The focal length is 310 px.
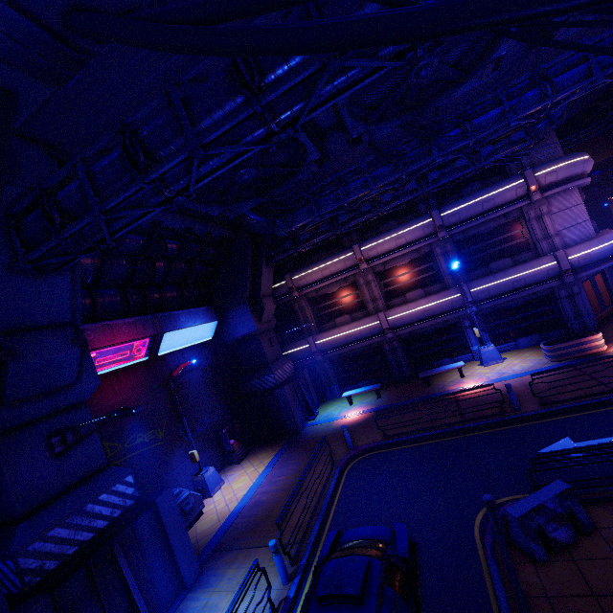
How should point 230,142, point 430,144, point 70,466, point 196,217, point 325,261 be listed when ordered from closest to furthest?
point 230,142
point 70,466
point 430,144
point 196,217
point 325,261

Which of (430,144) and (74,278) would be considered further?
(430,144)

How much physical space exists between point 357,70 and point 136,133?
402 cm

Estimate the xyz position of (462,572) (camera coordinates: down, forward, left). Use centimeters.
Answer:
(580, 669, -340)

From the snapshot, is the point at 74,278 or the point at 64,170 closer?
the point at 64,170

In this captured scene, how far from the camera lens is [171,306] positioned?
54.2 feet

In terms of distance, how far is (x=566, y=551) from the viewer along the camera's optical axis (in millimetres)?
6141

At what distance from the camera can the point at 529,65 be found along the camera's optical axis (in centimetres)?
1270

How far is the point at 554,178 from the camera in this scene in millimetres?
16094

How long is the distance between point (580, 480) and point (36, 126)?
1513 centimetres

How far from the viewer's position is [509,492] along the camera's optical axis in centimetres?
832

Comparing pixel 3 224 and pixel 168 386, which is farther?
pixel 168 386

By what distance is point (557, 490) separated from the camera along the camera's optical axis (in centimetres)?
652

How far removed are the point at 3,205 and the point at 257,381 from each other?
14380 mm

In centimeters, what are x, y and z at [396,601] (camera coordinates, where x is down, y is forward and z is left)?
(484, 502, -147)

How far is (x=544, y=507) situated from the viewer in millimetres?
6367

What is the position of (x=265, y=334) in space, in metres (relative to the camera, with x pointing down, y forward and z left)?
(1.82, 19.77, 2.63)

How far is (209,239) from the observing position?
16.2m

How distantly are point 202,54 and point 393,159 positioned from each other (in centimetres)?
1126

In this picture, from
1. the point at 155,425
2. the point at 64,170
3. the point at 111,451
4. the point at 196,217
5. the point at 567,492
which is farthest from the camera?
the point at 196,217

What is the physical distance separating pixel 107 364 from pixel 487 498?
13.6 meters

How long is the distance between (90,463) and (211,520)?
19.2 ft

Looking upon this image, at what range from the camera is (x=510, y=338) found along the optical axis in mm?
18328
